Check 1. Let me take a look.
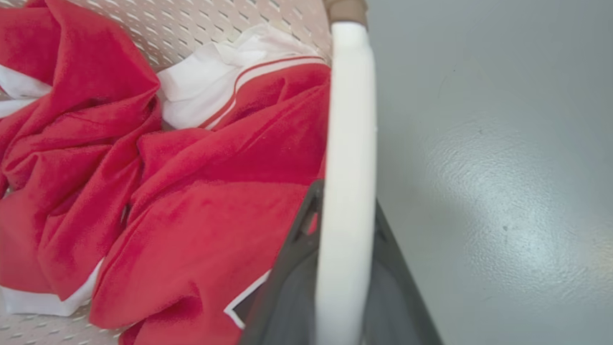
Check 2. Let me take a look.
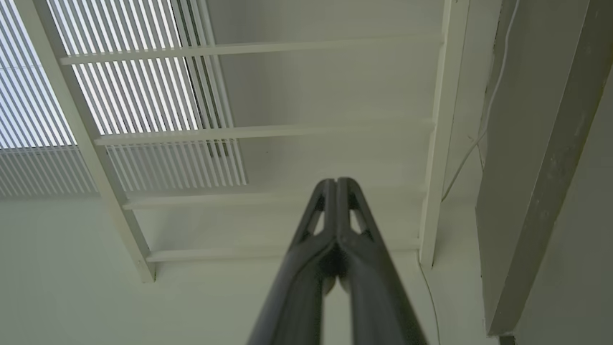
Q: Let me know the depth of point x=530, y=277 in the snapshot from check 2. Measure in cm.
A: 83.7 cm
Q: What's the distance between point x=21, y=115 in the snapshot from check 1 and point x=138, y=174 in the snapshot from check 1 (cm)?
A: 7.2 cm
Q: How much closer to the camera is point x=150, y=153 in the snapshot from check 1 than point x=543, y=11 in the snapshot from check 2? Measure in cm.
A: 39.6 cm
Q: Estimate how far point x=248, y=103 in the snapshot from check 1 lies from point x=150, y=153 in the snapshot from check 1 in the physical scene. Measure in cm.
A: 7.7 cm
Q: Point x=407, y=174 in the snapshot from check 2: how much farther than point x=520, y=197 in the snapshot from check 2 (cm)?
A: 34.3 cm
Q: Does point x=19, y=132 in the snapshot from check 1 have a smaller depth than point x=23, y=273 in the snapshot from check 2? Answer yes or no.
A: yes
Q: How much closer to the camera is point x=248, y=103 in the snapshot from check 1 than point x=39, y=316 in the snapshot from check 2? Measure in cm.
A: 91.1 cm
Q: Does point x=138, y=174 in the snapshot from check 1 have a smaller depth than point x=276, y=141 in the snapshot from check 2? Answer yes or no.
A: yes
